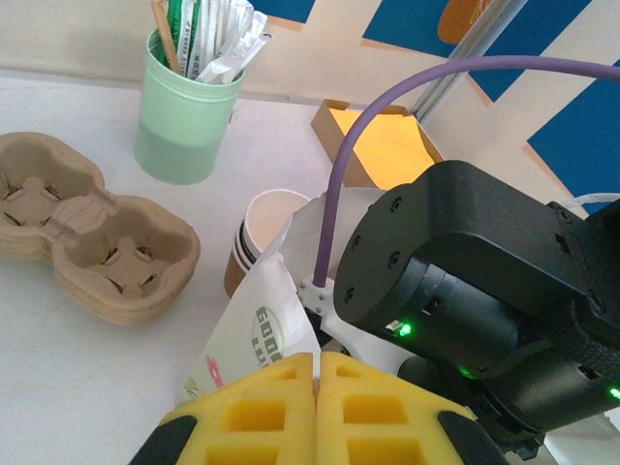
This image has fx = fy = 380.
far object the mint cup at pixel x=189, y=116 vs pixel x=274, y=298 = mint cup at pixel x=189, y=116
est. distance the mint cup at pixel x=189, y=116 to the tabletop at pixel x=57, y=378 (cm) = 27.8
farther from viewpoint the paper bag at pixel x=246, y=333 vs the tabletop at pixel x=57, y=378 = tabletop
pixel x=478, y=433 depth (cm) = 5.8
depth to pixel x=283, y=417 (cm) = 7.0
pixel x=150, y=245/pixel x=98, y=431 farther from lens = pixel x=150, y=245
pixel x=338, y=306 distance from lens (cm) = 15.1
